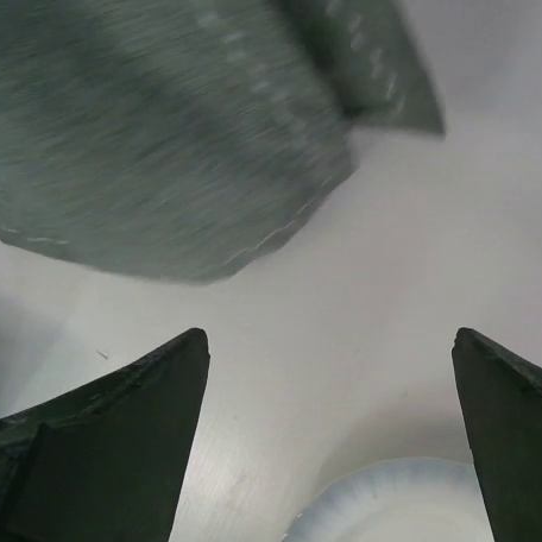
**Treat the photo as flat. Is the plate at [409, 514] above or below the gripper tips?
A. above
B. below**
B

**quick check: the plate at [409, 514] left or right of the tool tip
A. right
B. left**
A

